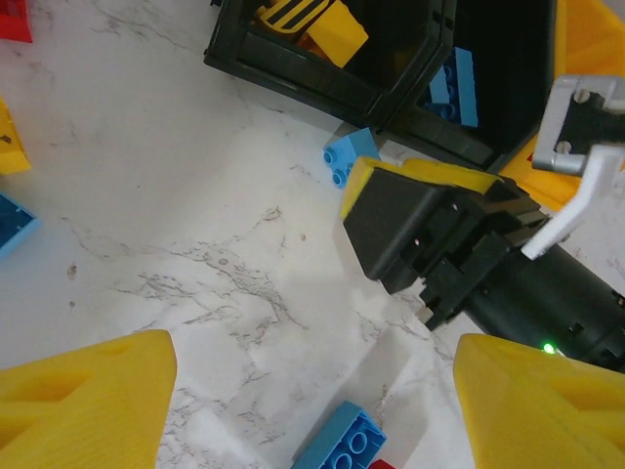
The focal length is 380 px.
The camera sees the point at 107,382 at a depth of 67 millimeters.
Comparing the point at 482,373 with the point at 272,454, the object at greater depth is the point at 272,454.
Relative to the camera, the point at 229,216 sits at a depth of 236 millimeters.
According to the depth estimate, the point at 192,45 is 233 millimeters from the camera.
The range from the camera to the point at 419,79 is 240 millimeters.
